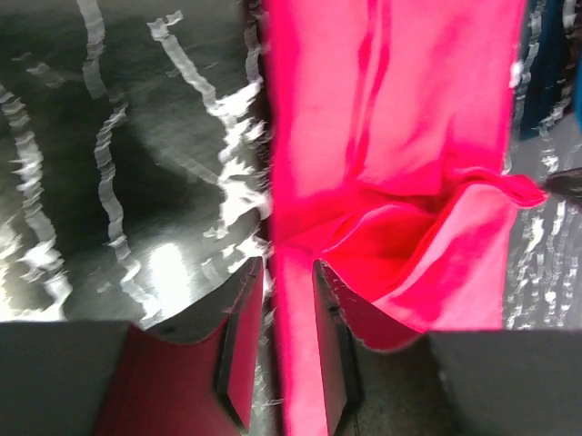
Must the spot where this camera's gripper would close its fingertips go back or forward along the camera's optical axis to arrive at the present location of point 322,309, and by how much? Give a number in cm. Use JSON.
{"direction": "back", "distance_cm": 4.1}

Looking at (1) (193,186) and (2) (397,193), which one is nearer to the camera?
(1) (193,186)

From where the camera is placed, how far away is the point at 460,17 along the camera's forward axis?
21.7 centimetres

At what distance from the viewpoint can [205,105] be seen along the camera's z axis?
0.533 feet

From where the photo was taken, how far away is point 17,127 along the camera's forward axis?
129mm

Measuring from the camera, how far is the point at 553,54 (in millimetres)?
312

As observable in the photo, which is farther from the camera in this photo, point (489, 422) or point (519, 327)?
point (519, 327)

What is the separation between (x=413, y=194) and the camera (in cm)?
23.0

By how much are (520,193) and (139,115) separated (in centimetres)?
24.5

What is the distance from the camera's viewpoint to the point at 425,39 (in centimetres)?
20.7

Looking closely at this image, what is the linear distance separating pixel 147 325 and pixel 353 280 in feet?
0.381

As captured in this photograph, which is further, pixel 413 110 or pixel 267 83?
pixel 413 110

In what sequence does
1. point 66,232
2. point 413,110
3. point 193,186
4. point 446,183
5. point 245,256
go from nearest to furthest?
1. point 66,232
2. point 193,186
3. point 245,256
4. point 413,110
5. point 446,183

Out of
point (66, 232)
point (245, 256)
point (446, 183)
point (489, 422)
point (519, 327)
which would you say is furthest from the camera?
point (519, 327)

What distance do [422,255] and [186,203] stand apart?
149 mm

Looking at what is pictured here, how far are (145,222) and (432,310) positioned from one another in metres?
0.213

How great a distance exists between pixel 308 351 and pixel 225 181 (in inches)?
4.80

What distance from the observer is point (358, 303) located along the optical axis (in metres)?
0.095

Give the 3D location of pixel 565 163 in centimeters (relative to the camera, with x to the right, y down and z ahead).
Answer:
(30.0, -6.4, 38.6)

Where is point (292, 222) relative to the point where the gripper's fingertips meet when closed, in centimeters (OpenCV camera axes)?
(0.2, -1.8, 4.7)

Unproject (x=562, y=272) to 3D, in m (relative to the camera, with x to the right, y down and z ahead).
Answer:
(0.365, 0.069, 0.474)

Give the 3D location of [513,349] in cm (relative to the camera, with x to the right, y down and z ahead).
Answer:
(2.1, 1.2, 3.3)

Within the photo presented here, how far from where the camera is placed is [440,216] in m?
0.231

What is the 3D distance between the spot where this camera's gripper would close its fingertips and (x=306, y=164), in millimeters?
66

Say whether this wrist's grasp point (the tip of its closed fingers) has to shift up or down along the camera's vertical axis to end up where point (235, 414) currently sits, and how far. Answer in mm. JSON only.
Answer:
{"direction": "down", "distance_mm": 25}

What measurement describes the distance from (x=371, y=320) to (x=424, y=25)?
19.1 centimetres

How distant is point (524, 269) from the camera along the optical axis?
404mm
